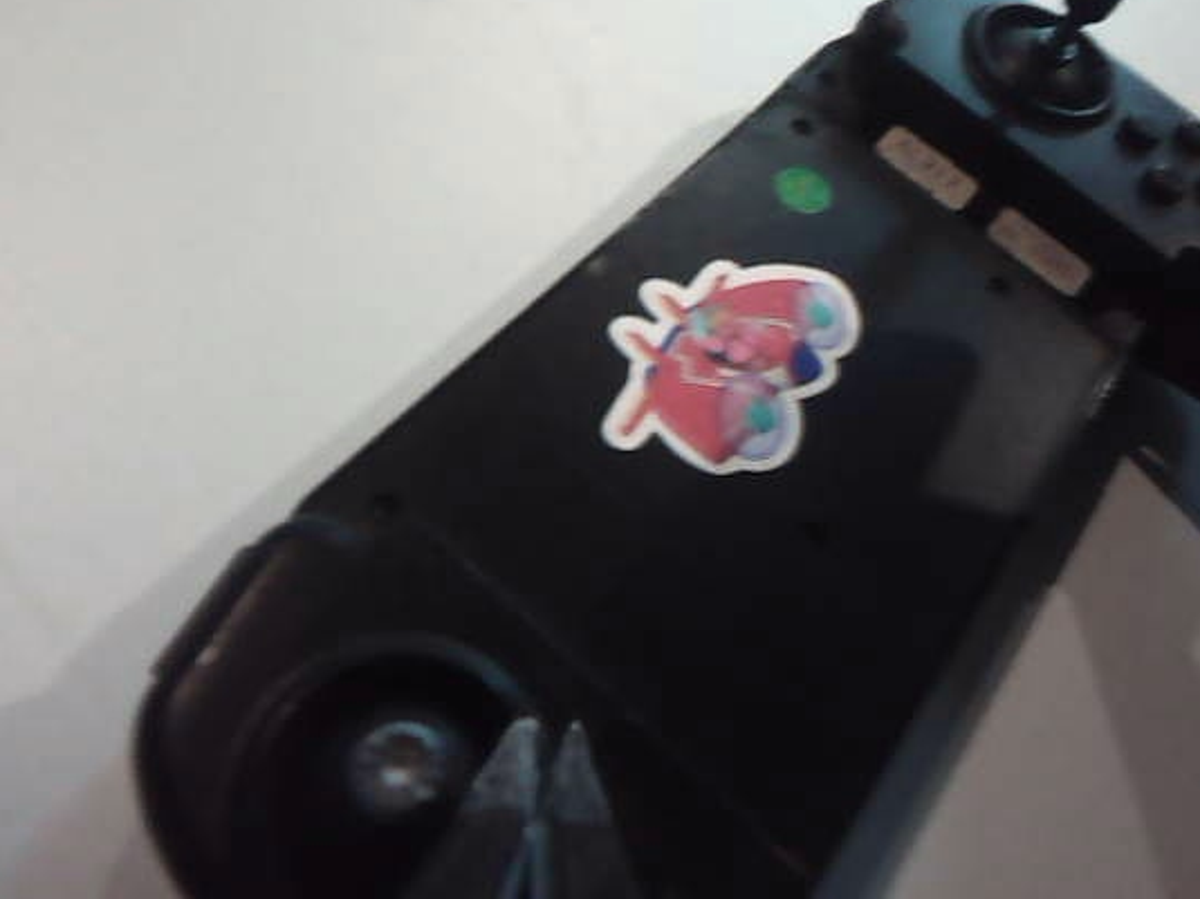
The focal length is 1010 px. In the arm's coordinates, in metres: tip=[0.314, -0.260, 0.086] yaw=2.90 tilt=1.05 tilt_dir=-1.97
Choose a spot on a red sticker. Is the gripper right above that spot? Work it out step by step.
Red sticker: at (739, 344)
Where the gripper would land: (469, 829)
Error right in the picture ≈ 0.032 m
Error up in the picture ≈ 0.069 m
Picture right, in the arm's axes = (cos(yaw), sin(yaw)) = (cos(2.90), sin(2.90)) = (-0.971, 0.239)
Picture up, in the arm's axes = (-sin(yaw), cos(yaw)) = (-0.239, -0.971)
Move = error right × picture right + error up × picture up = 0.032 × (-0.971, 0.239) + 0.069 × (-0.239, -0.971) = (-0.048, -0.059) m
New position = tip + move = (0.314, -0.260) + (-0.048, -0.059) = (0.266, -0.319) m
Distance to move = √((-0.048)² + (-0.059)²) = 0.076 m
Lined up (within 0.02 m)? 0.076 ≥ 0.02, so no
